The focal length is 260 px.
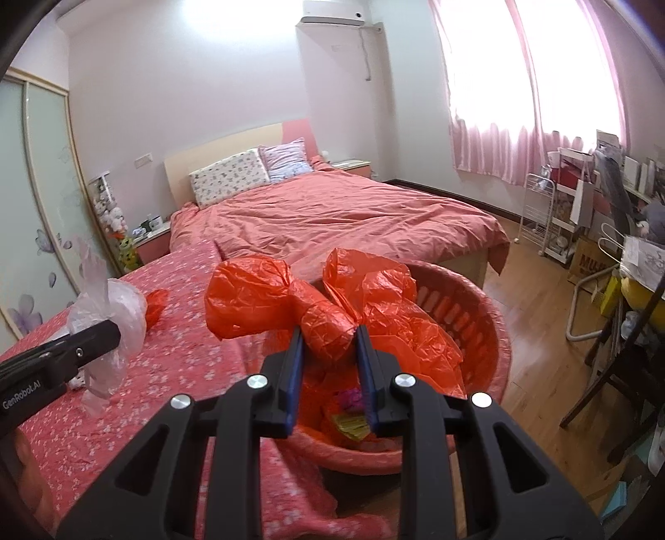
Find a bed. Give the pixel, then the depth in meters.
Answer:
(333, 216), 1.231 meters

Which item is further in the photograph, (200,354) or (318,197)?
(318,197)

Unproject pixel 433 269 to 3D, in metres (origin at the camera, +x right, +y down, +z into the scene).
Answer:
(0.134, -0.004, 0.318)

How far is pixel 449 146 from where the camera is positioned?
2.20 metres

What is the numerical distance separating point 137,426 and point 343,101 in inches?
120.72

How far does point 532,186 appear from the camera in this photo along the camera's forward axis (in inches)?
54.72

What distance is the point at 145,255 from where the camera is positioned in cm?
176.8

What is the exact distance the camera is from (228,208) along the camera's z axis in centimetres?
173.1

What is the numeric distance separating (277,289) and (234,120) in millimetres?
2522

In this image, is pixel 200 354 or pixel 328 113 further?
pixel 328 113

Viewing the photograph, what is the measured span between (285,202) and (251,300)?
1.58m

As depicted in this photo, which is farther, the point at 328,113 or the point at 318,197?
the point at 328,113

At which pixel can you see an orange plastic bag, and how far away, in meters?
(328,328), 0.107 meters

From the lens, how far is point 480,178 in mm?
2048

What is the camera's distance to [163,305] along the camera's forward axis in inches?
11.34

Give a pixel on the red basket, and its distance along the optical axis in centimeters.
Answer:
(470, 308), 27.6 centimeters

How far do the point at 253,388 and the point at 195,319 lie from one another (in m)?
0.28

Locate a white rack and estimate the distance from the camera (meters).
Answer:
(540, 216), 1.567 meters

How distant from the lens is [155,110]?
156.5 cm

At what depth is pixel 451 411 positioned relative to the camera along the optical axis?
0.06 m

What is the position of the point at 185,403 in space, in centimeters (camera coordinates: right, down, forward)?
(-4.4, 3.9, 6.0)
